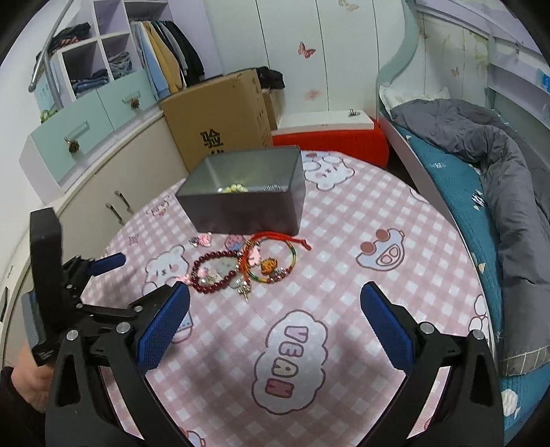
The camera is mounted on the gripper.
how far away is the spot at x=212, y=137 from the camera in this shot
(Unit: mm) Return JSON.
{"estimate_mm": 939}

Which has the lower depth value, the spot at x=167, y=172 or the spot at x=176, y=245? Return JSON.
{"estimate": "spot at x=176, y=245"}

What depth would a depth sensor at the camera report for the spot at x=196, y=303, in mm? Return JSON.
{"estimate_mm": 207}

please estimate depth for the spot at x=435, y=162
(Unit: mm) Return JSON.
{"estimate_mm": 721}

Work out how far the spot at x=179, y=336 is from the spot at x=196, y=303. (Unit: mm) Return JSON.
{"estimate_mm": 42}

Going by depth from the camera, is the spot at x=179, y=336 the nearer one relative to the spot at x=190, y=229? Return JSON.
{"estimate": true}

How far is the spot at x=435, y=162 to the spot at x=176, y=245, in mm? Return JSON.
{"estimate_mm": 1016}

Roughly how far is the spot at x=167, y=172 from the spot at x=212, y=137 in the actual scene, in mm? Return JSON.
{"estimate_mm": 286}

